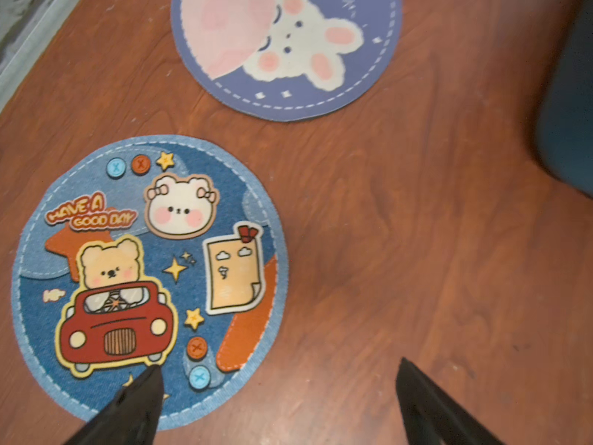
If a curtain were drawn across the photo starting from the left edge, would the orange-and-blue coaster located at x=150, y=266 be hidden before the centre is?
[a] yes
[b] no
a
Is the orange-and-blue coaster located at x=150, y=266 neither right of the centre nor in the exact middle of the photo?
[a] no
[b] yes
b
